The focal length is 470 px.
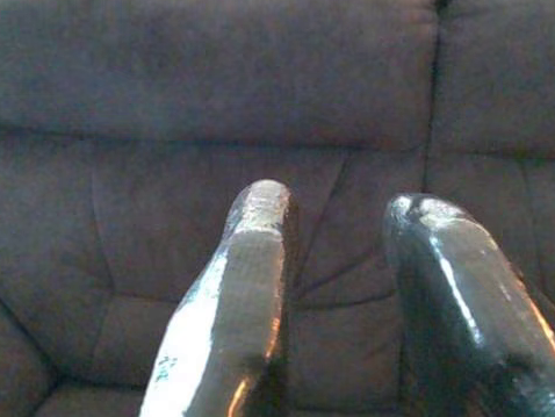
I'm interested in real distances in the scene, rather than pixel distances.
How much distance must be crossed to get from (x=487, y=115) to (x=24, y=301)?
57.5cm

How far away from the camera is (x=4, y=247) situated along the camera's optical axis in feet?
1.88

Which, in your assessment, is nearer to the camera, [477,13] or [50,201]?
[477,13]

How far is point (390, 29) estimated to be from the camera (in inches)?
18.52

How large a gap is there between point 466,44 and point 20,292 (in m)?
0.58

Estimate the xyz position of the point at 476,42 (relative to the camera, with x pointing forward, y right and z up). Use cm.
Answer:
(46.9, 20.4, 17.0)

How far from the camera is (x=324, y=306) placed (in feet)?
1.73

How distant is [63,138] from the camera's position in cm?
56.7

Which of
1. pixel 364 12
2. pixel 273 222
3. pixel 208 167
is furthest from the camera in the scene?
pixel 208 167

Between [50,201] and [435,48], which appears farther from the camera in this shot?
[50,201]

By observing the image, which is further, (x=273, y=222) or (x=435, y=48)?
(x=435, y=48)

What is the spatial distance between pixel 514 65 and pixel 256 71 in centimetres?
26.2

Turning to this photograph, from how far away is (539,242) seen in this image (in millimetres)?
482

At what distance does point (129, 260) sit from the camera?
55.2cm

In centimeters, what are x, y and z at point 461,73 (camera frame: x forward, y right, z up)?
(47.6, 19.1, 14.0)

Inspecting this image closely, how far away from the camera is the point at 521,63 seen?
0.46 meters

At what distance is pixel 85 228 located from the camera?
557 mm

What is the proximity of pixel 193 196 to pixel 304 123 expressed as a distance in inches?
5.94

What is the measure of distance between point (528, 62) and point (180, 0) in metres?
0.37

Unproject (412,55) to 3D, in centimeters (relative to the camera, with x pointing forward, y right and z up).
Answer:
(47.5, 14.0, 15.9)

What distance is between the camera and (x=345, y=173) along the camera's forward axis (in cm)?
51.7

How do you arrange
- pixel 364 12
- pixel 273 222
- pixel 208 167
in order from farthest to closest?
pixel 208 167 → pixel 364 12 → pixel 273 222

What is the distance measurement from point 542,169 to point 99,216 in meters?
0.50
